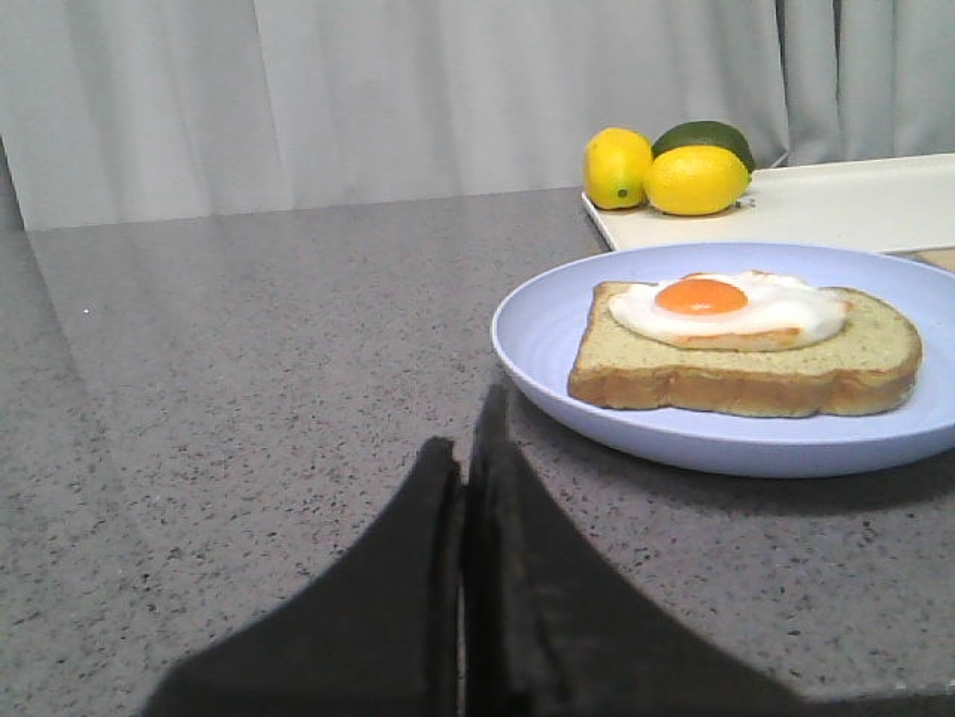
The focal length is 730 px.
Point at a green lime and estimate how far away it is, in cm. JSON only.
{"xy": [714, 133], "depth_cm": 60.4}
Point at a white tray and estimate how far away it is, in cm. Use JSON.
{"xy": [876, 205], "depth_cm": 59.2}
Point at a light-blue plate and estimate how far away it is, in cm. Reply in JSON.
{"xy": [539, 324], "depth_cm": 37.5}
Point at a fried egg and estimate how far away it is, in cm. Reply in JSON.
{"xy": [751, 309], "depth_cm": 31.9}
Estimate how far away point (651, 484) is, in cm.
26.8
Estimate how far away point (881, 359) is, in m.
0.29
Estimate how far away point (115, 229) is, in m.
0.76
